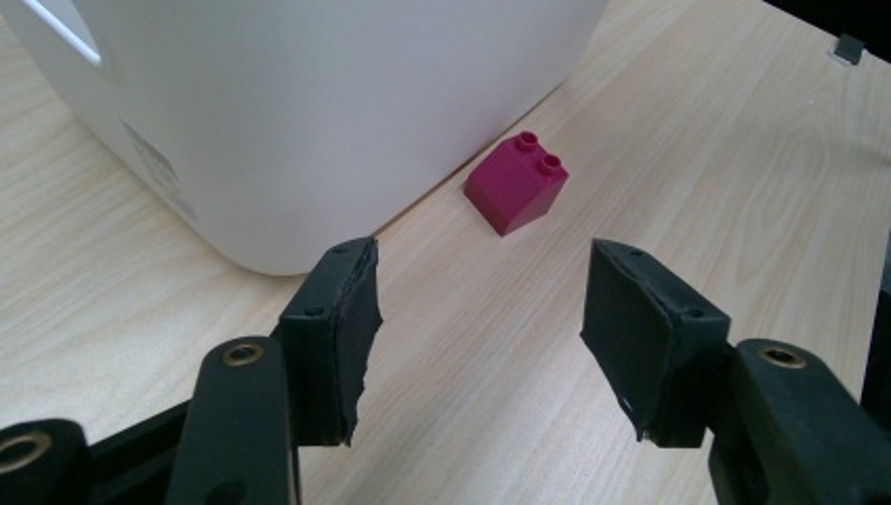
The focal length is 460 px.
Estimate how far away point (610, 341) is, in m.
0.094
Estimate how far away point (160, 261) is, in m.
0.182
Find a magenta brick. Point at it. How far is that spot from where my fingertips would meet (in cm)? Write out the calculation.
Where the fingertips would meet: pixel (484, 283), depth ~ 11.4 cm
Magenta brick: pixel (517, 179), depth ~ 20.8 cm
Forward = object depth - fingertip depth = 20.8 - 11.4 = 9.4 cm
Right of the fingertips ~ 2.3 cm
Down from the fingertips ~ -4.1 cm
Distance = sqrt(forward**2 + right**2 + down**2) = sqrt(9.4**2 + 2.3**2 + (-4.1)**2) = 10.5 cm
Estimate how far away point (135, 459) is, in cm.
6.2
